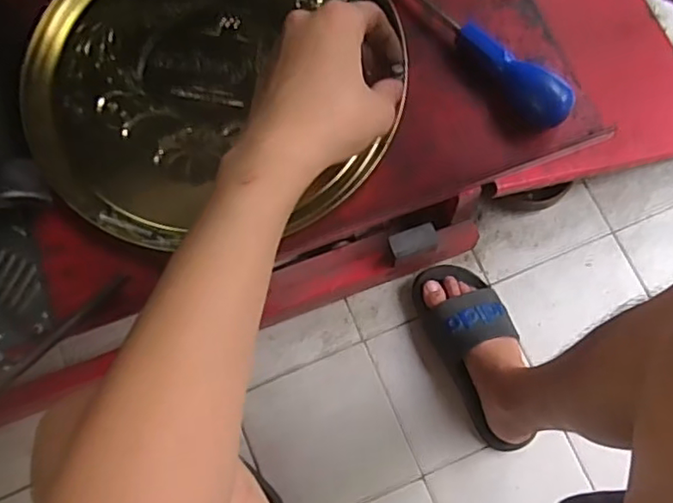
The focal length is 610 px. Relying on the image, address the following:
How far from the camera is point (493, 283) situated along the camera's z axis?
33.13 inches

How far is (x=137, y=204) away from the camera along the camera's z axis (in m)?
0.411

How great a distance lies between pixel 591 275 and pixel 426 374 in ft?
0.893

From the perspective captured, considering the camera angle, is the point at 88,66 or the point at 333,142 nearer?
the point at 333,142

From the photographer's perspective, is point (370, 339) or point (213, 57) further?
point (370, 339)

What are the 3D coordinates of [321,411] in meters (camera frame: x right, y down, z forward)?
(-0.019, 0.219, 0.810)

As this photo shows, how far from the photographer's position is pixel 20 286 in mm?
401

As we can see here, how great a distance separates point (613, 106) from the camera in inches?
31.12

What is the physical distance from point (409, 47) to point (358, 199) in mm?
115

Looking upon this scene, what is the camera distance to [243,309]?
302 millimetres

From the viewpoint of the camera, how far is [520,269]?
84.4 cm

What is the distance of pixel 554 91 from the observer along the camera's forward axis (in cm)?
40.0

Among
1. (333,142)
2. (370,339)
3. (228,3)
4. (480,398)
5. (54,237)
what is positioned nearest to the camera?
(333,142)

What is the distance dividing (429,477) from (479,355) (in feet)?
0.598

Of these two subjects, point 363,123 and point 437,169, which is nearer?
point 363,123

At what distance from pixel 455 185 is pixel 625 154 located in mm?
493

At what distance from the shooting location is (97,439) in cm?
25.8

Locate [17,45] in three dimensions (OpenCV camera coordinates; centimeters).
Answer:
(-22.7, -14.6, 45.6)

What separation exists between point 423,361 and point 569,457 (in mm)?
224

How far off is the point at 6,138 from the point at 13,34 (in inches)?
3.13

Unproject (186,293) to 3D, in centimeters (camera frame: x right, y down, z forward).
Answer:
(-6.9, 2.1, 28.3)

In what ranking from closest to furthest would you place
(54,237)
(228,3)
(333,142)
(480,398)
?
(333,142) → (54,237) → (228,3) → (480,398)

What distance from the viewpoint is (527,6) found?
0.442 m
